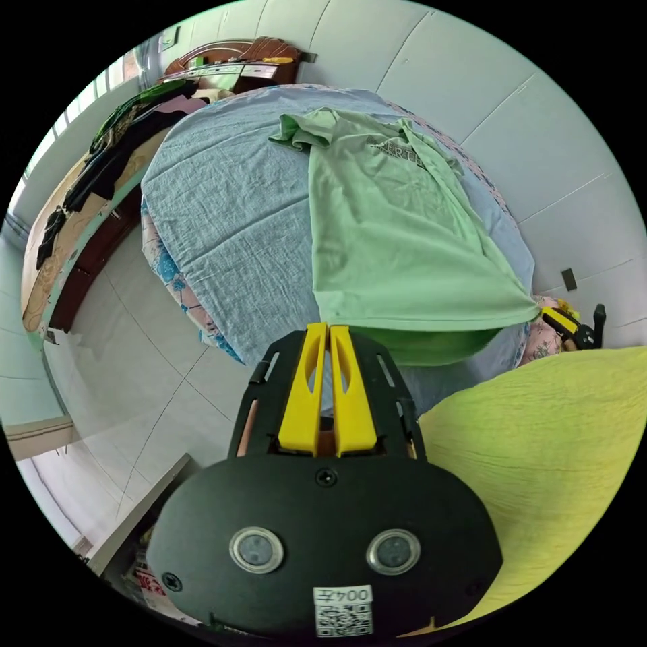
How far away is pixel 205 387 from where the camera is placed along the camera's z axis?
1481mm

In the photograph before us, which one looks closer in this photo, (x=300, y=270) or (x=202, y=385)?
(x=300, y=270)

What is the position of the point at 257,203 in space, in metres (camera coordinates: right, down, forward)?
(-0.178, -0.315, 0.399)

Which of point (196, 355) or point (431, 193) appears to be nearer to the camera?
point (431, 193)

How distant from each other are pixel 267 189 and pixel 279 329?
380 millimetres

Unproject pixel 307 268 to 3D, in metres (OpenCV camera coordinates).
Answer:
(-0.044, -0.132, 0.405)

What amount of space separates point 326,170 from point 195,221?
1.237ft

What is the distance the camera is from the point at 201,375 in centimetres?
147.6

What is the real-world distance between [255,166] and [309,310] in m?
0.474

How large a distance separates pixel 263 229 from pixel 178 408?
74.77 inches

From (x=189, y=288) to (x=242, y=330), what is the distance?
0.517ft

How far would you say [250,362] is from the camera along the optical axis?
34.5 cm

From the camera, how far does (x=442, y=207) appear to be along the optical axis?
1.819 ft

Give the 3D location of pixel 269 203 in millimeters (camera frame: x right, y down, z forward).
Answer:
(-146, -316, 407)

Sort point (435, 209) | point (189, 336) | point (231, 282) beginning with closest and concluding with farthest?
point (231, 282) < point (435, 209) < point (189, 336)

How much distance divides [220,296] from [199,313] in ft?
0.200

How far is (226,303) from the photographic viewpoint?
35.2cm

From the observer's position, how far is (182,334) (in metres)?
1.443

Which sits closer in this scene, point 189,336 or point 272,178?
point 272,178

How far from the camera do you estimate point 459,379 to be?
46.8 centimetres

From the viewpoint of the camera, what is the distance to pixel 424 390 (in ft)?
1.426

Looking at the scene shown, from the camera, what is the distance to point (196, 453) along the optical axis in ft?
4.589

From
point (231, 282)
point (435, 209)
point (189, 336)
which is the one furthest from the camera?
point (189, 336)
